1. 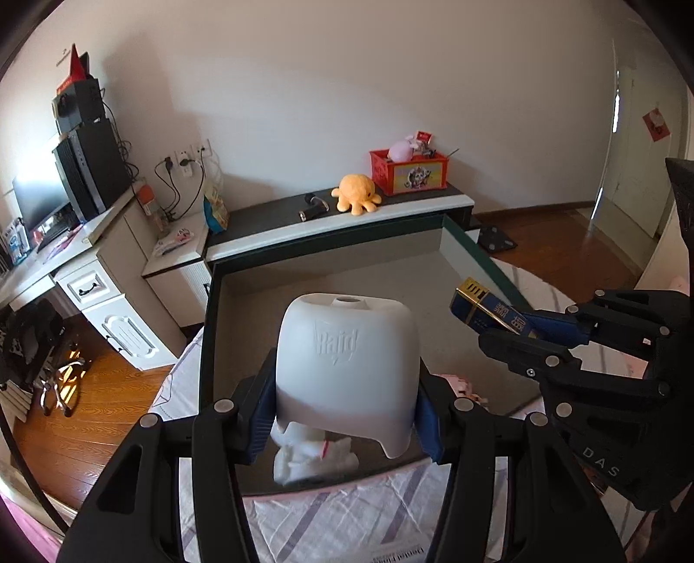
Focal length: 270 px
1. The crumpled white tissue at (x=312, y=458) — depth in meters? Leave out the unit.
0.139
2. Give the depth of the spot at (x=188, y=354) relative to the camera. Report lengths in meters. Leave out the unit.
0.260
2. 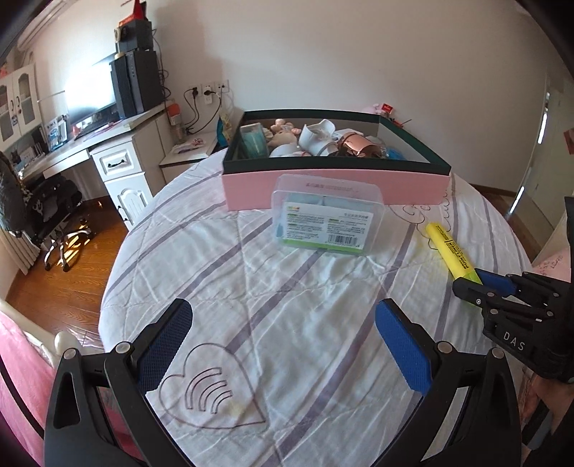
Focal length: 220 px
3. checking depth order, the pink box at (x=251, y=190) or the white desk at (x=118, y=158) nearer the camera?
pink box
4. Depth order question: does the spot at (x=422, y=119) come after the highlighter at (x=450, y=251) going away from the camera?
yes
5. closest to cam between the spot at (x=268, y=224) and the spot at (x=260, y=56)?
spot at (x=268, y=224)
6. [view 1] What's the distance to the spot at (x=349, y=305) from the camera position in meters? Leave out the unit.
0.087
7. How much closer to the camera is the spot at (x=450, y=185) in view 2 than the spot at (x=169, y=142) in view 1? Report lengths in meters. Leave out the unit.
0.611
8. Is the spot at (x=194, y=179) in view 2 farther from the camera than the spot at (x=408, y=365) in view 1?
yes
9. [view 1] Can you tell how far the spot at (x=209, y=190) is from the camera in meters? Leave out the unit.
1.003
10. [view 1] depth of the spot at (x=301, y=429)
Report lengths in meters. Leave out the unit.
0.157
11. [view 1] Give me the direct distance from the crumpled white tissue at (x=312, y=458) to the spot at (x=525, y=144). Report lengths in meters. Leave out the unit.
2.069
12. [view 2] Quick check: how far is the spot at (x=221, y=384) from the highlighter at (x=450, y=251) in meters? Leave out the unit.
0.230
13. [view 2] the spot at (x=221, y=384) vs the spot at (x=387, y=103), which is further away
spot at (x=387, y=103)
